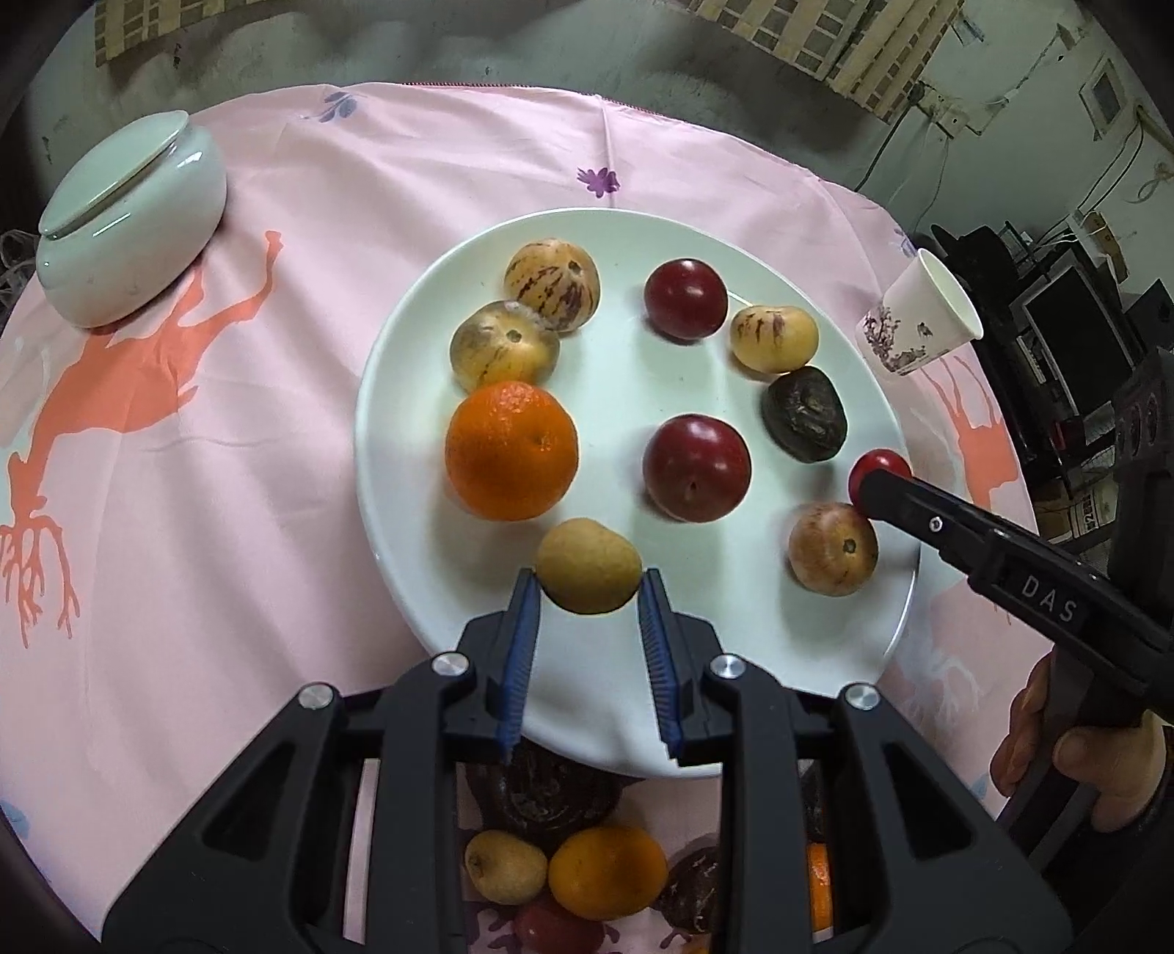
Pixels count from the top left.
Relative to the camera, the plum at (695, 467) sits at a depth of 15.3 cm.
Measured from the camera, the pink cloth at (221, 514) is 12.9 cm away.
The real-world width of the plum at (695, 467) is close to 4.0 cm.
Straight-line distance, the plum at (695, 467) to the tan fruit at (588, 566): 6.1 cm.
The tan fruit at (588, 566) has a depth from the camera of 11.3 cm.
